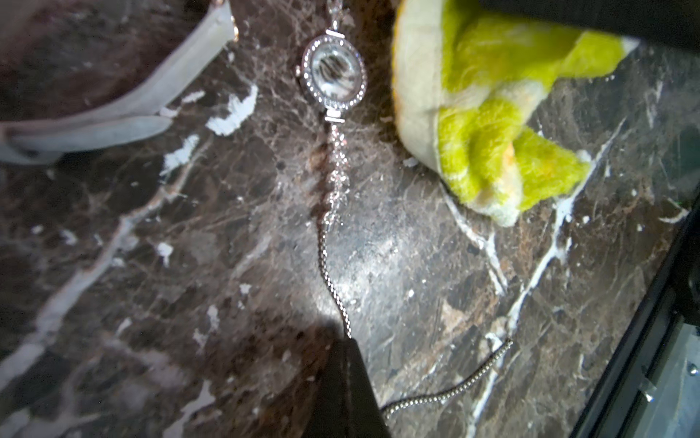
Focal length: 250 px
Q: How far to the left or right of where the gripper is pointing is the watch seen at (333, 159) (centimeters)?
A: 0.4 cm left
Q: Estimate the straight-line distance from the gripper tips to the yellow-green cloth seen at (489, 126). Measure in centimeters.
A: Approx. 9.7 cm
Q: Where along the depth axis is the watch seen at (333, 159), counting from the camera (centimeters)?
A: Approx. 9.8 cm
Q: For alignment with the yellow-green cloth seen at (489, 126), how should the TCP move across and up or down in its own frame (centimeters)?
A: 5.4 cm right, 7.4 cm up
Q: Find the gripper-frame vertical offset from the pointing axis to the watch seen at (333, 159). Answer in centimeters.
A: 6.1 cm up
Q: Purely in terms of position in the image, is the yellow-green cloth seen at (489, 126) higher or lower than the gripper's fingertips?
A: Higher
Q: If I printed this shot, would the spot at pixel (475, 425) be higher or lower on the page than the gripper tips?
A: Lower
